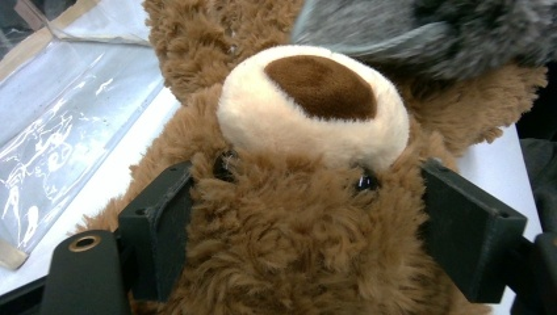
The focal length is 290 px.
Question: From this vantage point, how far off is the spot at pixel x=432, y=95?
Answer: 12.3 cm.

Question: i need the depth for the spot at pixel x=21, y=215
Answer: 20.9 cm.

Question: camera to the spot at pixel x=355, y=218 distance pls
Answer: 8.1 cm.

